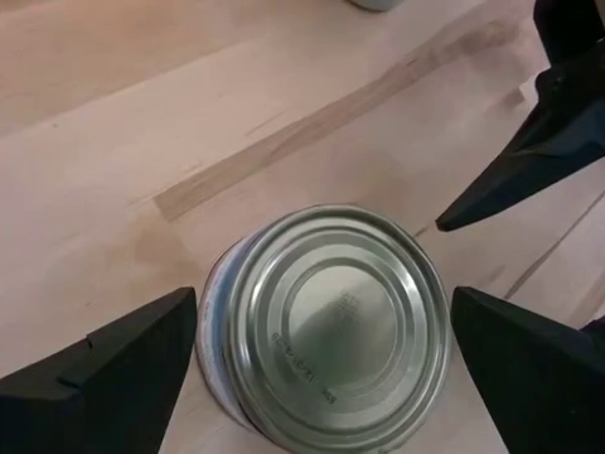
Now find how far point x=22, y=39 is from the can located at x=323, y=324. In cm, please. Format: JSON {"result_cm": 15.3}
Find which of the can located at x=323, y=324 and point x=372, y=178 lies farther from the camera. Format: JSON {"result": "point x=372, y=178"}
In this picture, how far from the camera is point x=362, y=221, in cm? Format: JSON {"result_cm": 13.7}
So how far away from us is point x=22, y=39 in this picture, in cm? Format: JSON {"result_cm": 15.0}
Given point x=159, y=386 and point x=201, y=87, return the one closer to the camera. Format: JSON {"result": "point x=159, y=386"}
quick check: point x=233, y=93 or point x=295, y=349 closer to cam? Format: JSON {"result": "point x=295, y=349"}
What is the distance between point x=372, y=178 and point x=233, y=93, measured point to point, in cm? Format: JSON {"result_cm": 7.5}
